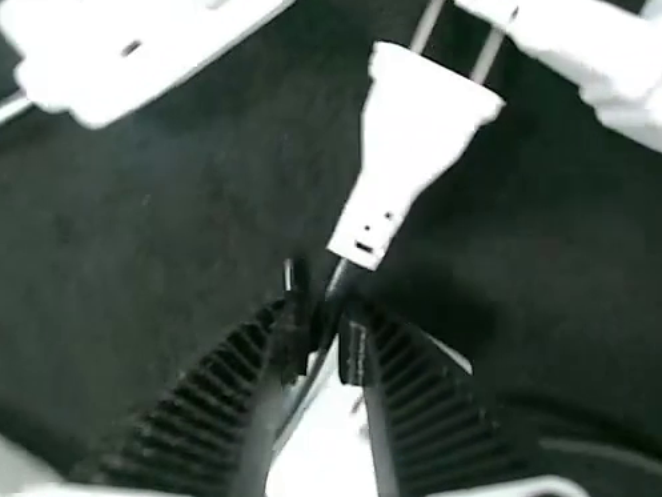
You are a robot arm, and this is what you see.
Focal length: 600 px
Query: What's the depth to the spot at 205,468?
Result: About 8.7 cm.
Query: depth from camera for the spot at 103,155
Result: Around 13.9 cm.
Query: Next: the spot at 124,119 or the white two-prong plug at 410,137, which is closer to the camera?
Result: The white two-prong plug at 410,137 sits closer.
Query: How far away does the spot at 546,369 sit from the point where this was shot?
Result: Looks like 14.6 cm.
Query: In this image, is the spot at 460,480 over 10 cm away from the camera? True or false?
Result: false
